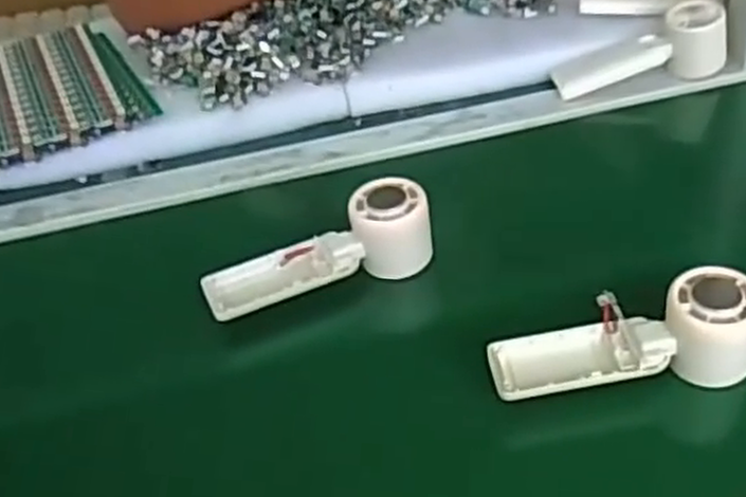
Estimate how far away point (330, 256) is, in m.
0.578
